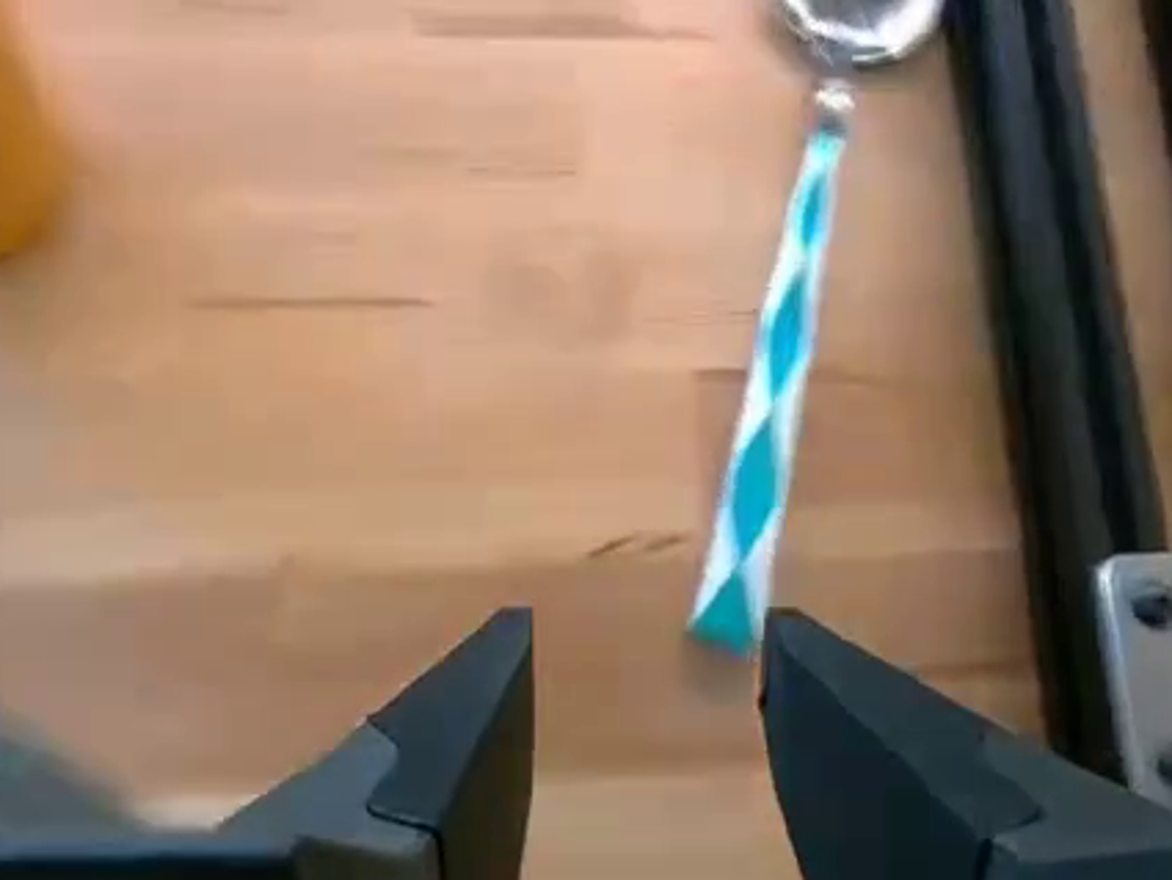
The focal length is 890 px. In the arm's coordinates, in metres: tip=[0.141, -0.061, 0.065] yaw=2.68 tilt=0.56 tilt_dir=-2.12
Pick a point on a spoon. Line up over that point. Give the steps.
Spoon: pixel (770, 390)
Going straight down, the gripper lands at: (601, 661)
Error right in the picture ~ 0.039 m
Error up in the picture ~ 0.062 m
Picture right, in the arm's axes = (cos(yaw), sin(yaw)) = (cos(2.68), sin(2.68)) = (-0.895, 0.445)
Picture up, in the arm's axes = (-sin(yaw), cos(yaw)) = (-0.445, -0.895)
Move = error right * picture right + error up * picture up = 0.039 * (-0.895, 0.445) + 0.062 * (-0.445, -0.895) = (-0.062, -0.038) m
Target = tip + move = (0.141, -0.061) + (-0.062, -0.038) = (0.079, -0.099) m
Distance to move = sqrt((-0.062)**2 + (-0.038)**2) = 0.073 m
Already lined up (within 0.02 m)? 0.073 >= 0.02, so no
